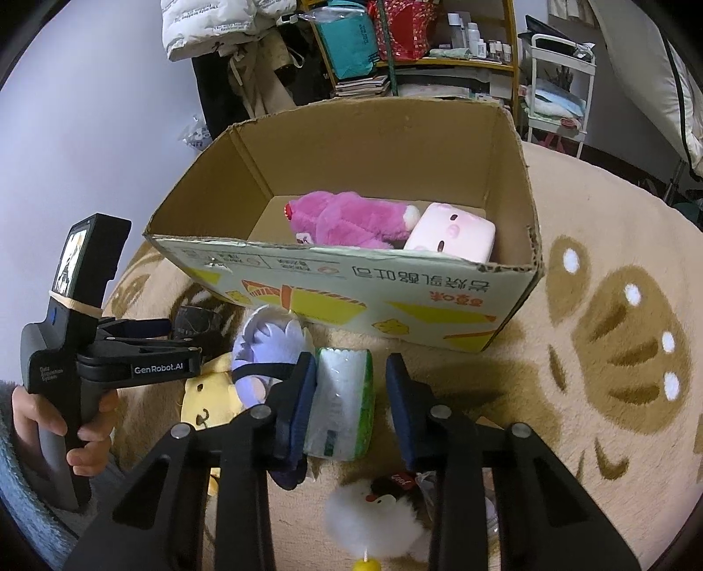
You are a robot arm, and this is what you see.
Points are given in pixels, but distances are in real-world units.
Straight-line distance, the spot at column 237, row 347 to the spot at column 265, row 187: 8.3 inches.
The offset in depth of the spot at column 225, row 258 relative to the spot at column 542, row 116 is -14.6 inches.
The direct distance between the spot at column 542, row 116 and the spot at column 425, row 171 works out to 27.6 inches.
